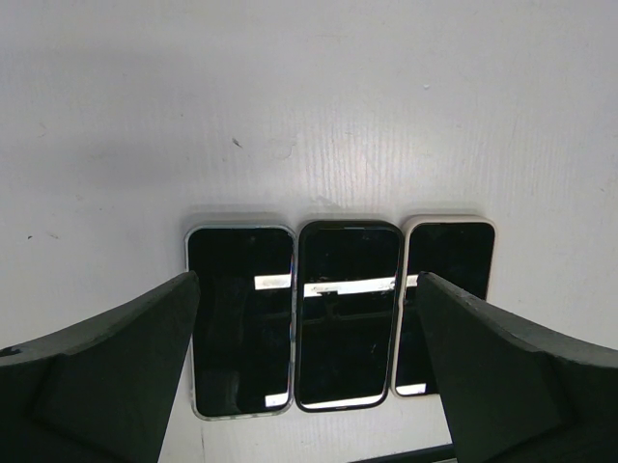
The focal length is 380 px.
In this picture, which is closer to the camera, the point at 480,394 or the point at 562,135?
the point at 480,394

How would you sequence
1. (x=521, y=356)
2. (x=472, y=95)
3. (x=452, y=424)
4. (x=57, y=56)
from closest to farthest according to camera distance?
(x=521, y=356)
(x=452, y=424)
(x=57, y=56)
(x=472, y=95)

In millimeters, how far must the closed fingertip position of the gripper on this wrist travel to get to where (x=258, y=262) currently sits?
112

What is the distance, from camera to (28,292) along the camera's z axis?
0.24 meters

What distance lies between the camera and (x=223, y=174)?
0.25m

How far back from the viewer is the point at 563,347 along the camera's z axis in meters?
0.07

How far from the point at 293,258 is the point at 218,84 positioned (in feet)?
0.40

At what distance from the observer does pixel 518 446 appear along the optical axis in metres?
0.08

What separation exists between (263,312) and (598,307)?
0.977 ft

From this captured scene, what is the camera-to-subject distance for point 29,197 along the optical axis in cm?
23.0

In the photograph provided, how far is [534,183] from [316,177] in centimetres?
17.3

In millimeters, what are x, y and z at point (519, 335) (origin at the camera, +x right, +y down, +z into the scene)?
(47, 22, 85)

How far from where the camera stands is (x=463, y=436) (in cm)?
10.5

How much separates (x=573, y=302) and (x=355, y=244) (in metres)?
0.21

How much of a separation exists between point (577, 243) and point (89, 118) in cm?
37.5

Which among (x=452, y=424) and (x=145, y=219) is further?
(x=145, y=219)

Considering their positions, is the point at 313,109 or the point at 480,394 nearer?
the point at 480,394

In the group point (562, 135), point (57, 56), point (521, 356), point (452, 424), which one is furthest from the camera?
point (562, 135)

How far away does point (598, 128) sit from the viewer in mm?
290

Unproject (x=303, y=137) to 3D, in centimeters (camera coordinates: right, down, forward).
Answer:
(-0.5, -6.6, 25.1)

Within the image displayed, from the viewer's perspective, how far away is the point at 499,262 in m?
0.30

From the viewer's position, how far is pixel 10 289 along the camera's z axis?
0.24 metres

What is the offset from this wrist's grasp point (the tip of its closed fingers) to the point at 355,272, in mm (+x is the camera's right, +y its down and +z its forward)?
(33, 8, 121)

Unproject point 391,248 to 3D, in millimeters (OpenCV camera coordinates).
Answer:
(57, 8, 270)

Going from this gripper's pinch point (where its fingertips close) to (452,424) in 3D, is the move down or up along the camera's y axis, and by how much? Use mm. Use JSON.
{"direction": "down", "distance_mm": 40}

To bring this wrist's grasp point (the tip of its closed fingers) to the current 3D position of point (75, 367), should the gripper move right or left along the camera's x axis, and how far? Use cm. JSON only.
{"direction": "left", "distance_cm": 4.4}

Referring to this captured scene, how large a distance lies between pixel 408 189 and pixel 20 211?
254 millimetres
